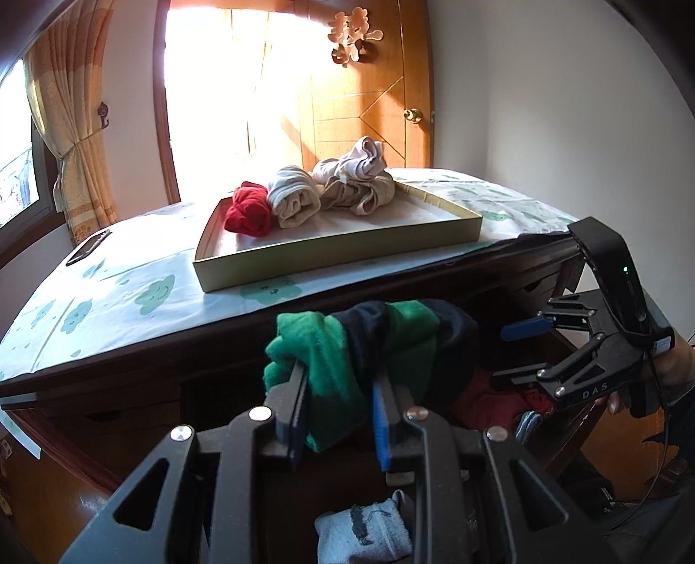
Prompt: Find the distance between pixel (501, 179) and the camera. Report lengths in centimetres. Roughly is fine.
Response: 82

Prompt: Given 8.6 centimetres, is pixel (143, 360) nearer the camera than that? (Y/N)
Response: N

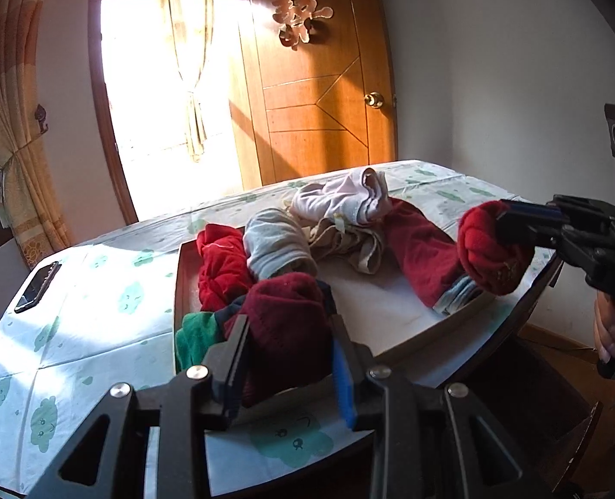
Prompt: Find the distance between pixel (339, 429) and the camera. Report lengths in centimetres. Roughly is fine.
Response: 13

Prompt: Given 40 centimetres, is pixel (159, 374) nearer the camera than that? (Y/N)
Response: Y

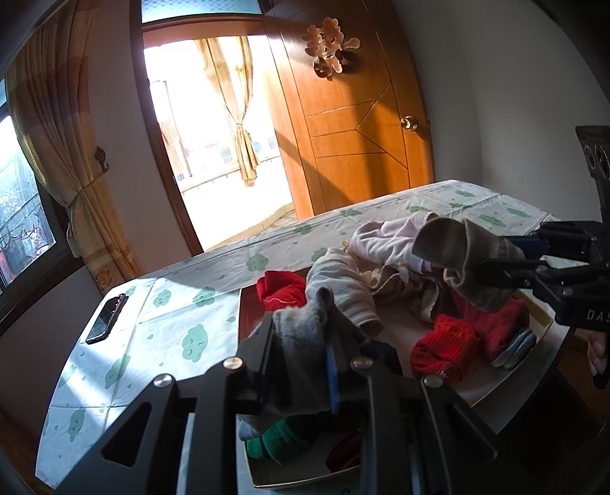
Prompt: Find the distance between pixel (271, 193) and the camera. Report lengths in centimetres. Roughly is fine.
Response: 260

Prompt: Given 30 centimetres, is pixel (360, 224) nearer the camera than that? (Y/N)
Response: N

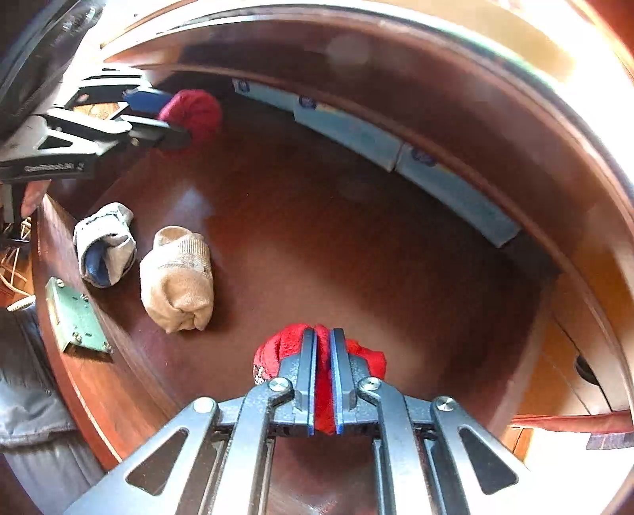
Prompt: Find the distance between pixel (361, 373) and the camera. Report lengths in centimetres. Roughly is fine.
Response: 9

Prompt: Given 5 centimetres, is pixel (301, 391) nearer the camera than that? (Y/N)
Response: N

